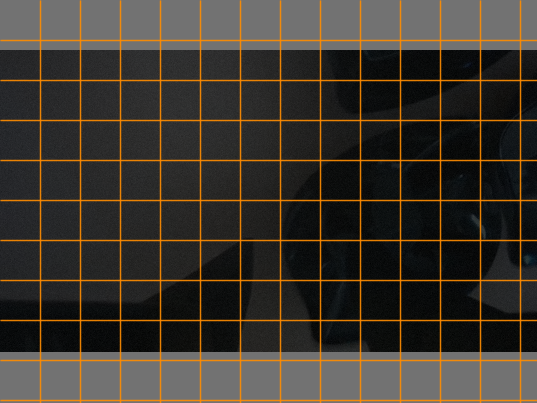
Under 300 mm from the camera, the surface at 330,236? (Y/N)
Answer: Y.
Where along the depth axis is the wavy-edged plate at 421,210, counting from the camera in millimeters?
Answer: 130 mm.
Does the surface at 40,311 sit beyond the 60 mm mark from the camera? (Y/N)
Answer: N.
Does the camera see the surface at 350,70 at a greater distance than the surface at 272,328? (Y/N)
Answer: N.
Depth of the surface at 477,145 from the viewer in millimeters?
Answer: 123 mm.
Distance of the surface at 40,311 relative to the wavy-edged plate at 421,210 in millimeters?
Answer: 140 mm.
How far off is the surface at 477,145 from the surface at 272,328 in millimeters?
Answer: 135 mm.
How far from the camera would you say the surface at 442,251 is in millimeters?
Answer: 139 mm.
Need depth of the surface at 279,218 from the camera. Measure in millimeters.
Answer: 134 mm.
